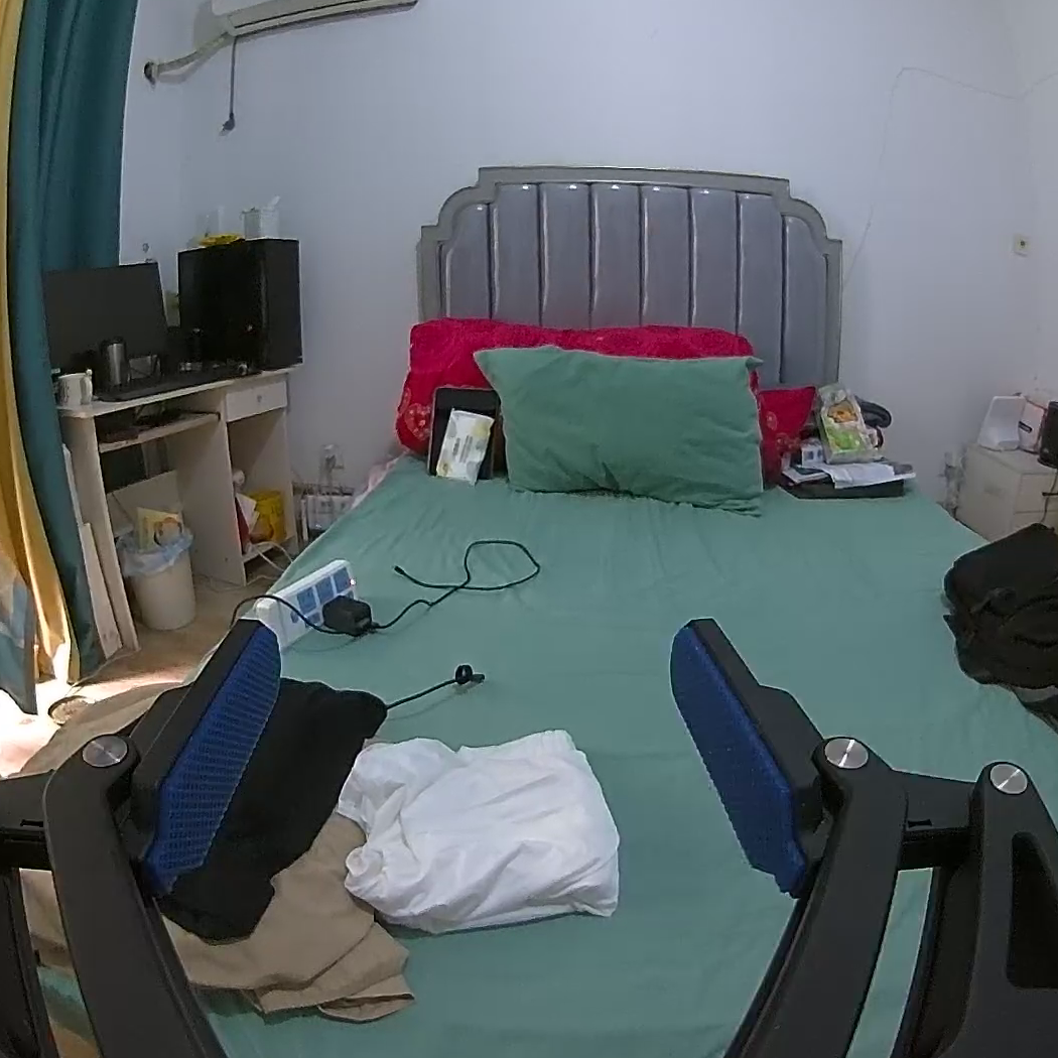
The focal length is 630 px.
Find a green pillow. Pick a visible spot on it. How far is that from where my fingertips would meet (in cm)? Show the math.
Where the fingertips would meet: at (472, 621), depth ≈ 13.1 cm
Green pillow: at (664, 429), depth ≈ 139.1 cm
Forward = object depth − fingertip depth = 139.1 − 13.1 = 126.0 cm
Right of the fingertips ≈ 43.9 cm
Down from the fingertips ≈ -10.3 cm
Distance = √(forward² + right² + down²) = √(126.0² + 43.9² + (-10.3)²) = 133.8 cm
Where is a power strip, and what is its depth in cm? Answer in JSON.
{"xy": [328, 579], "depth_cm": 92.2}
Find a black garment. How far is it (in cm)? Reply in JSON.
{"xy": [317, 730], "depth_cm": 53.5}
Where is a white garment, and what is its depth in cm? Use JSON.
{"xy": [496, 833], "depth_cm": 46.3}
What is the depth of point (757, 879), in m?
0.421
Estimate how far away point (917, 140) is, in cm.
168.1
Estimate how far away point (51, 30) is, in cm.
114.5
